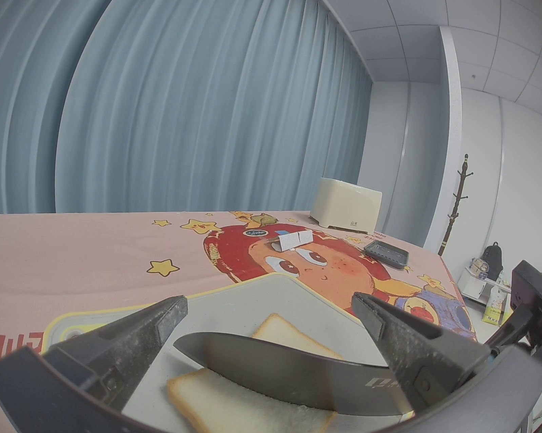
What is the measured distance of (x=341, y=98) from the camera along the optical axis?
1.698 meters

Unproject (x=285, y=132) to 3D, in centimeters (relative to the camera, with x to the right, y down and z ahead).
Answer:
(11.2, -64.3, 126.2)

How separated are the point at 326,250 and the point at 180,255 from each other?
0.279 m

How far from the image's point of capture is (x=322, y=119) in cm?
154.3

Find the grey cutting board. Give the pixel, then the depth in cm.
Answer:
(228, 302), 16.0 cm

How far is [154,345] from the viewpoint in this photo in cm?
5.9

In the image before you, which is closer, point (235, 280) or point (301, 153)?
point (235, 280)

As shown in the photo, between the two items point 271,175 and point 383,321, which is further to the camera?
point 271,175

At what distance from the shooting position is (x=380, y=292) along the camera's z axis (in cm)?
23.0

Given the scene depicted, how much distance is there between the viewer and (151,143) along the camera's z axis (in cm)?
66.6

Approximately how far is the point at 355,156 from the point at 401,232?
50.93 inches

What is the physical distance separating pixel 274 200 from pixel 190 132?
0.808m

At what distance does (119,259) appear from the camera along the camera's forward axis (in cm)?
16.7

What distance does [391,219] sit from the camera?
90.76 inches

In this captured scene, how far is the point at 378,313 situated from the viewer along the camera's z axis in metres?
0.069

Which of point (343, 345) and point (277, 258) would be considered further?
point (277, 258)

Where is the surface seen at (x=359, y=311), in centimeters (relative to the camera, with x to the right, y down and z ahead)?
(4.9, 5.2, 8.4)

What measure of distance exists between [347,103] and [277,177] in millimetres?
1467
